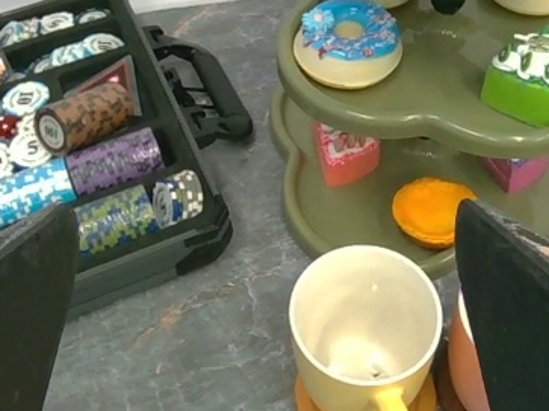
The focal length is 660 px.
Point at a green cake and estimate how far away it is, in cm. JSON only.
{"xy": [527, 77], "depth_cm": 37.7}
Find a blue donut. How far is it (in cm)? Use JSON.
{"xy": [362, 12], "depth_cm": 42.3}
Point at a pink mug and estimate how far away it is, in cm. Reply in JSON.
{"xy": [460, 364], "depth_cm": 36.1}
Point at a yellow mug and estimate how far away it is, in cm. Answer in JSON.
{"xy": [366, 316], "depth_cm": 39.8}
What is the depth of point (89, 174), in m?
0.481
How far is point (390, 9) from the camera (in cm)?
45.7
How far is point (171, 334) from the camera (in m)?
0.460
